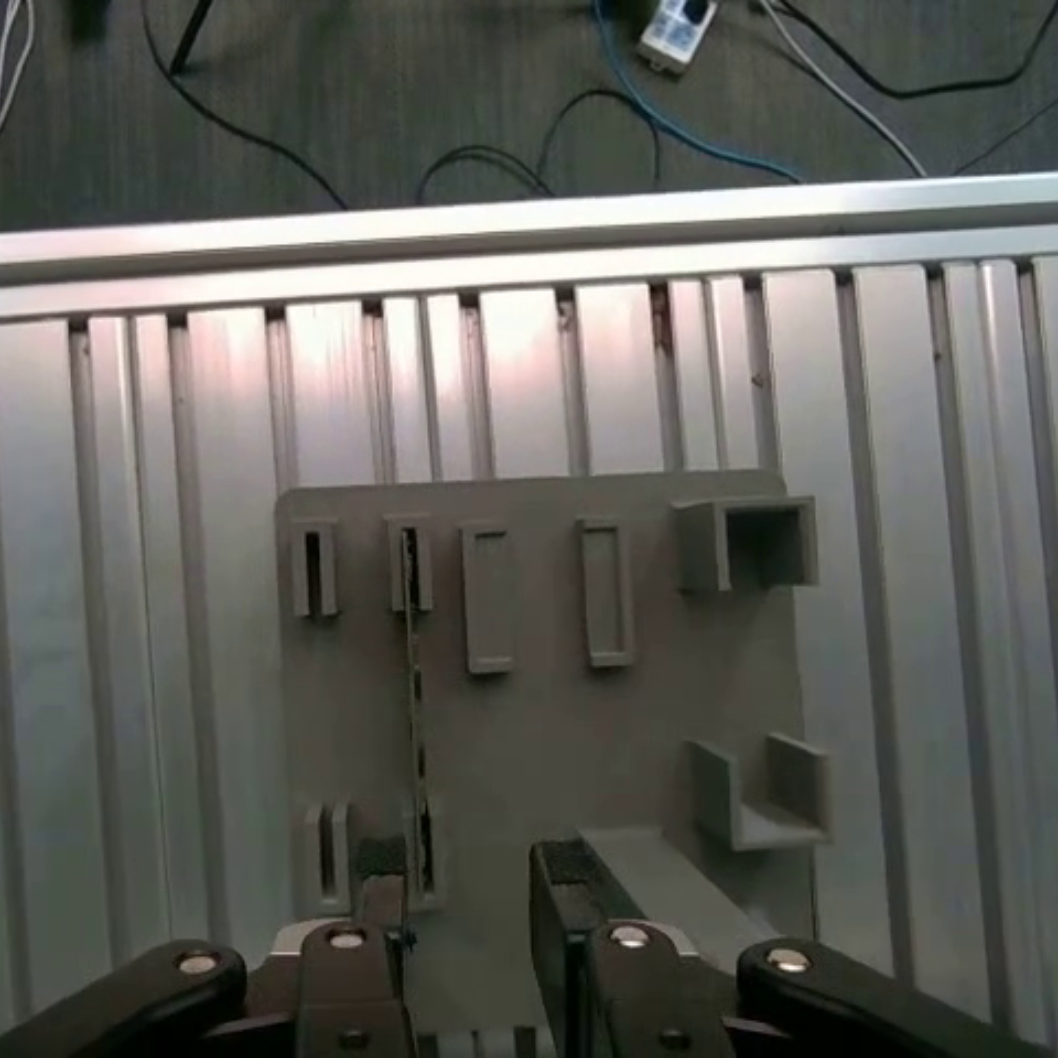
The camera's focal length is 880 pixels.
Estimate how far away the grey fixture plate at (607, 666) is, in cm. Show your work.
True size ≈ 19.0 cm
Edges: (289, 764), (764, 743)
Size in pixels = √((764 − 289)² + (764 − 743)²) = 475 px
Depth = focal length × true size / size in pixels = 880 × 19.0 / 475 = 35.2 cm
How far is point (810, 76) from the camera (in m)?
1.234
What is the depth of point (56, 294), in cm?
35.2
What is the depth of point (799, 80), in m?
1.233
